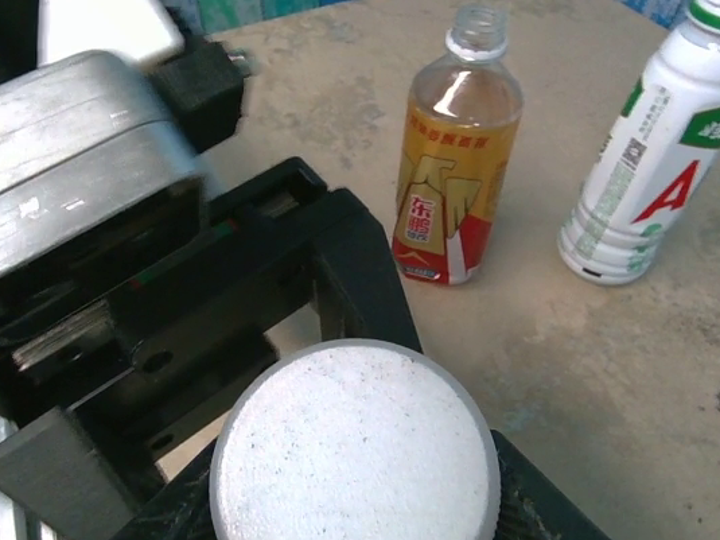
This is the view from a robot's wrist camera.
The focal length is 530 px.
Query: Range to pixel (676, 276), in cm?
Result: It's 39.2 cm away.
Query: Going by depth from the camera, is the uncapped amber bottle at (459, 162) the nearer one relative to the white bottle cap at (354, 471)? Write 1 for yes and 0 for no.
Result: 0
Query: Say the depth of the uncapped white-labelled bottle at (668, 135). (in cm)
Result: It's about 28.7 cm away.
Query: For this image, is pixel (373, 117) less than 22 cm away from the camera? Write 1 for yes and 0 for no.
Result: 0
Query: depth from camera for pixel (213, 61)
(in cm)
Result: 8.7 cm or so.
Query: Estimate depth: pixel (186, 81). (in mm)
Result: It's roughly 85 mm from the lens.
